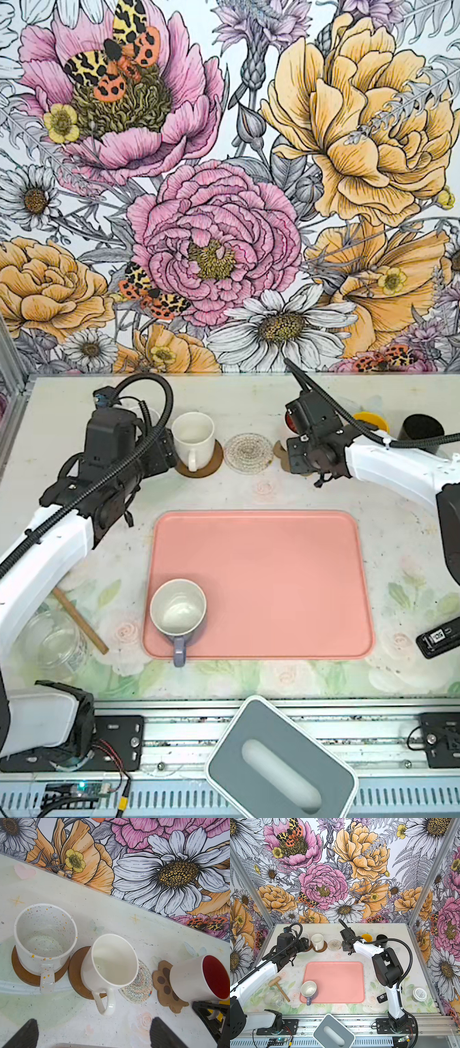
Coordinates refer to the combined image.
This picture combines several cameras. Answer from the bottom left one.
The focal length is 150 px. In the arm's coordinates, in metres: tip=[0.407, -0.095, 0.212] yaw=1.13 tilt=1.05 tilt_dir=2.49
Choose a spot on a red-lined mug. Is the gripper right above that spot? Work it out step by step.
Red-lined mug: pixel (193, 981)
Where the gripper would land: (52, 1036)
Offset right in the image ≈ 0.253 m
Offset up in the image ≈ 0.088 m
Image right, in the arm's axes = (cos(yaw), sin(yaw)) = (cos(1.13), sin(1.13)) = (0.427, 0.904)
Image up, in the arm's axes = (-sin(yaw), cos(yaw)) = (-0.904, 0.427)
Move = offset right * image right + offset up * image up = 0.253 * (0.427, 0.904) + 0.088 * (-0.904, 0.427) = (0.028, 0.266) m
Target = tip + move = (0.407, -0.095) + (0.028, 0.266) = (0.435, 0.171) m
Length of the move = sqrt(0.028^2 + 0.266^2) = 0.267 m
Lined up (within 0.02 m)? 0.267 >= 0.02, so no
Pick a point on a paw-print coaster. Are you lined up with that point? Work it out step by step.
Paw-print coaster: pixel (163, 985)
Where the gripper would land: (52, 1036)
Offset right in the image ≈ 0.263 m
Offset up in the image ≈ 0.104 m
Image right, in the arm's axes = (cos(yaw), sin(yaw)) = (cos(1.13), sin(1.13)) = (0.427, 0.904)
Image up, in the arm's axes = (-sin(yaw), cos(yaw)) = (-0.904, 0.427)
Move = offset right * image right + offset up * image up = 0.263 * (0.427, 0.904) + 0.104 * (-0.904, 0.427) = (0.018, 0.282) m
Target = tip + move = (0.407, -0.095) + (0.018, 0.282) = (0.425, 0.187) m
Length of the move = sqrt(0.018^2 + 0.282^2) = 0.283 m
Lined up (within 0.02 m)? 0.283 >= 0.02, so no
